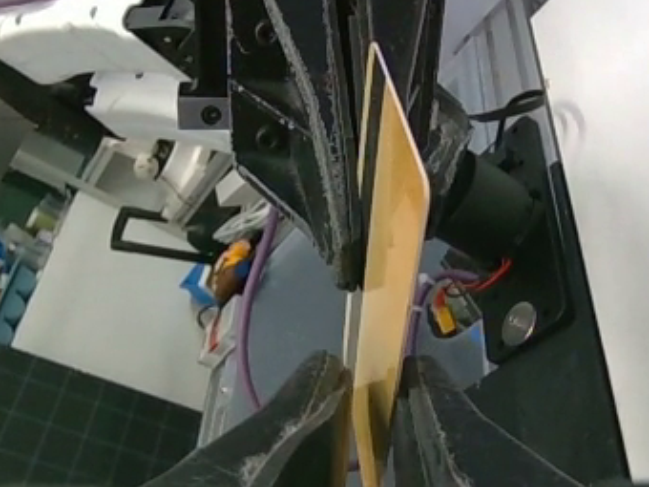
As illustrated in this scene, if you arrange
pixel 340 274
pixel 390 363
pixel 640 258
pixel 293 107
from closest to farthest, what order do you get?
1. pixel 390 363
2. pixel 340 274
3. pixel 293 107
4. pixel 640 258

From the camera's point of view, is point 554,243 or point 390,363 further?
point 554,243

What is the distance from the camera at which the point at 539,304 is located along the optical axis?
1.489 feet

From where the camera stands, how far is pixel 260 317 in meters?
0.909

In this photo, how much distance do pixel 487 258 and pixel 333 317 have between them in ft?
0.822

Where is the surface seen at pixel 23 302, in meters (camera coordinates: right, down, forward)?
(-1.040, 0.208, 2.675)

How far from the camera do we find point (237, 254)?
1.008 metres

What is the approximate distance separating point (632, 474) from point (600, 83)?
0.282m

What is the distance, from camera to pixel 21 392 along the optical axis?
6.597ft

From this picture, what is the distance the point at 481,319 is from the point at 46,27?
1.073ft

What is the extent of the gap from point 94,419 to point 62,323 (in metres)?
0.529

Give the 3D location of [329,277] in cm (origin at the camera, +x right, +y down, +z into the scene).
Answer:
(0.6, 3.6, 77.9)

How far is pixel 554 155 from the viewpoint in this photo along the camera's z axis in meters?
0.523

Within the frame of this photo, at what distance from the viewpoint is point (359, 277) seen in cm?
15.7

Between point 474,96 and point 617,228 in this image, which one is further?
point 474,96

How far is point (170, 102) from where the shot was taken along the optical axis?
1.657ft

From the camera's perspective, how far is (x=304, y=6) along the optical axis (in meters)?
0.175

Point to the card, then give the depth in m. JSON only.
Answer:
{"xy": [392, 197], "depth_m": 0.123}
